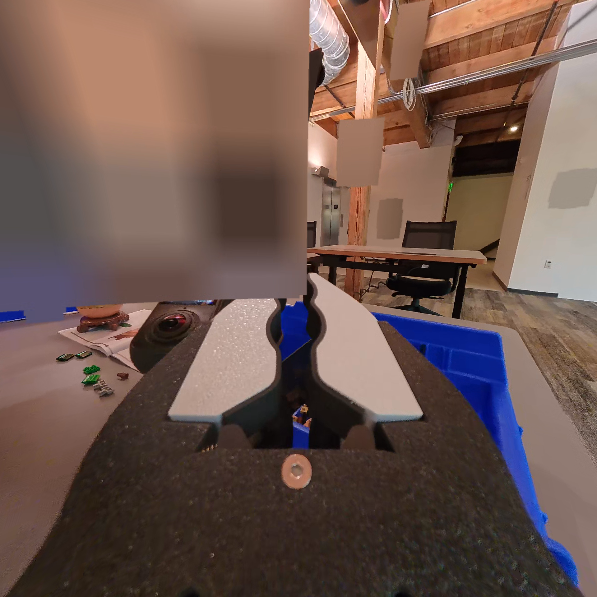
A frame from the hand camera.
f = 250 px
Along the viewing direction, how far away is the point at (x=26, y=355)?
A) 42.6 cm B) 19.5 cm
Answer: A)
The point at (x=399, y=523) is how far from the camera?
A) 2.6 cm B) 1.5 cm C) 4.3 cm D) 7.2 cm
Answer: C)
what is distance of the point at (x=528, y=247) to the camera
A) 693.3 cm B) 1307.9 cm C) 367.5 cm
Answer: C)
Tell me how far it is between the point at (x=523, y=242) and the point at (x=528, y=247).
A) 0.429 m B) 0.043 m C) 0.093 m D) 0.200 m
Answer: C)
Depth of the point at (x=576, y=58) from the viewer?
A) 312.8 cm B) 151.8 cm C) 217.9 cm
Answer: A)
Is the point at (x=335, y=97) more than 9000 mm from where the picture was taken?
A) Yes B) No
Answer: B)
